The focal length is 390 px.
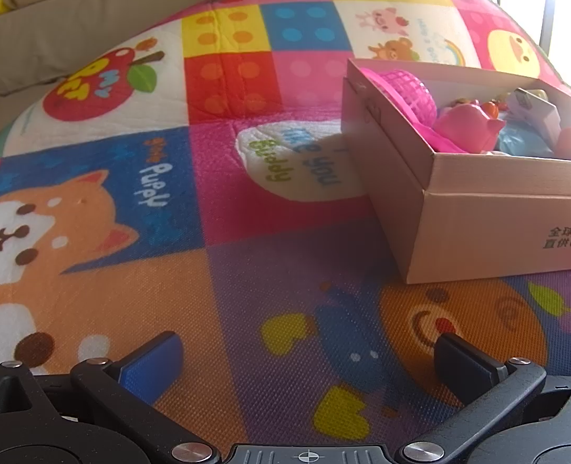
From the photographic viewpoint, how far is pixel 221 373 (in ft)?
0.479

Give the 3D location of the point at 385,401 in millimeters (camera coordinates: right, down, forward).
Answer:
(37, 63, 133)

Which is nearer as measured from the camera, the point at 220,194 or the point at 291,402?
the point at 291,402

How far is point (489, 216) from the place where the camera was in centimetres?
15.8

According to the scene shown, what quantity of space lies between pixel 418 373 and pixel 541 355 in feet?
0.202

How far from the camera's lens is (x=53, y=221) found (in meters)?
0.238

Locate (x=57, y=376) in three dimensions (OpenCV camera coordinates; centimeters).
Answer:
(-6.4, 3.9, 9.0)

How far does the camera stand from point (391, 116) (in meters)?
0.193

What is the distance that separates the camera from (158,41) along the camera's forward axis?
15.94 inches

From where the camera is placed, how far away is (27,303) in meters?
0.175

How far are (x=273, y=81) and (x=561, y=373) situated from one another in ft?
1.236

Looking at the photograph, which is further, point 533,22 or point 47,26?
point 533,22

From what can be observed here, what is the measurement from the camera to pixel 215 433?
0.410ft

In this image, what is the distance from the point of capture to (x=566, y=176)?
149 mm

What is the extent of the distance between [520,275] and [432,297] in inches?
2.30

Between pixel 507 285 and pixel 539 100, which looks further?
pixel 539 100

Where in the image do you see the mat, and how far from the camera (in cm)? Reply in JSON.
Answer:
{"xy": [96, 238], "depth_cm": 22.1}

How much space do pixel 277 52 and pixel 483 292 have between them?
0.353 meters

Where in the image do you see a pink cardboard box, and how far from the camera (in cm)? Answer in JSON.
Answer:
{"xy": [506, 217], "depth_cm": 15.9}
